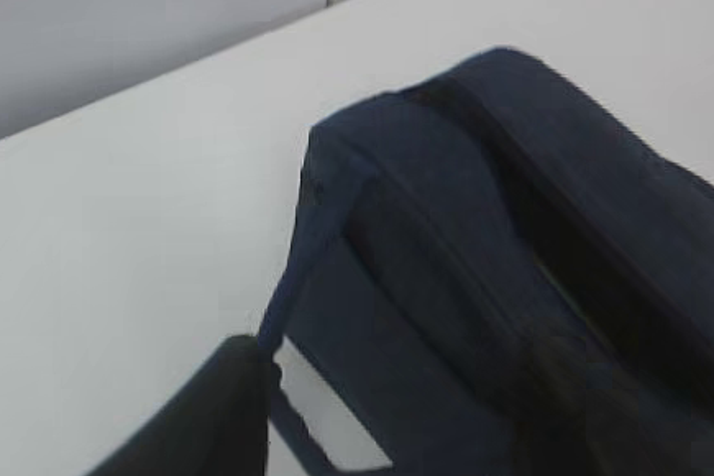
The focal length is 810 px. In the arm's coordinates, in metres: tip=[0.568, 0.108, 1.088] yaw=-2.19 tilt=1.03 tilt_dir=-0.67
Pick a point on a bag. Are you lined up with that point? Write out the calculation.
Bag: at (573, 207)
Going straight down, the gripper lands: below the picture
Error right in the picture ≈ 0.092 m
Error up in the picture ≈ 0.149 m
Picture right, in the arm's axes = (cos(yaw), sin(yaw)) = (cos(-2.19), sin(-2.19)) = (-0.580, -0.814)
Picture up, in the arm's axes = (-sin(yaw), cos(yaw)) = (0.814, -0.580)
Move = error right · picture right + error up · picture up = 0.092 · (-0.580, -0.814) + 0.149 · (0.814, -0.580) = (0.068, -0.161) m
Goal = tip + move = (0.568, 0.108) + (0.068, -0.161) = (0.636, -0.053) m
Distance to move = √(0.068² + (-0.161)²) = 0.175 m
Lined up (within 0.02 m)? 0.175 ≥ 0.02, so no
